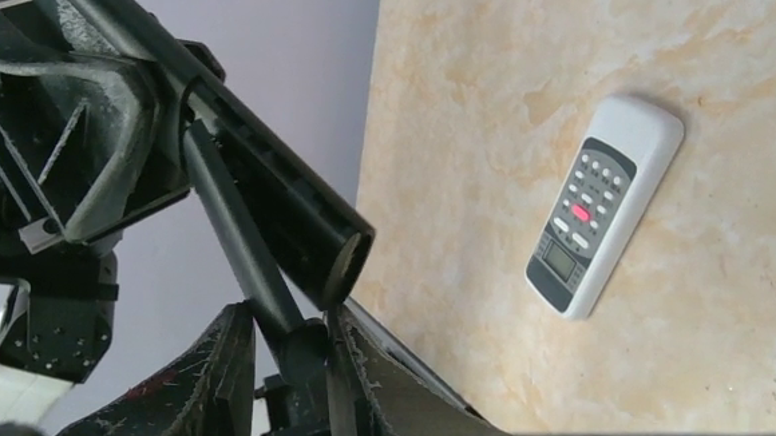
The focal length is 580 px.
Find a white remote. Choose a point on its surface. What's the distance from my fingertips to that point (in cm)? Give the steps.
Where the fingertips would meet: at (288, 314), depth ≈ 14.9 cm
White remote: at (632, 139), depth ≈ 31.0 cm
Ahead = object depth − fingertip depth = 31.0 − 14.9 = 16.1 cm
Right of the fingertips ≈ 18.1 cm
Down from the fingertips ≈ -7.1 cm
Distance = √(ahead² + right² + down²) = √(16.1² + 18.1² + (-7.1)²) = 25.2 cm
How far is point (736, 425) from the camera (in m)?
0.266
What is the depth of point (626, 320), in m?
0.329
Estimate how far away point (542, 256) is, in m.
0.375
